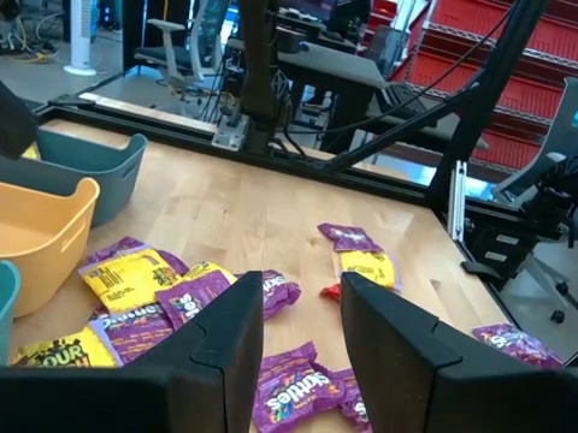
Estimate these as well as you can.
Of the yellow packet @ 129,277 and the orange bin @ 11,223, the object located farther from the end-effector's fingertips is the orange bin.
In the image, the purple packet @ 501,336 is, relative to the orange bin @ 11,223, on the right.
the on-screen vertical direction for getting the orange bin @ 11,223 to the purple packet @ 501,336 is down
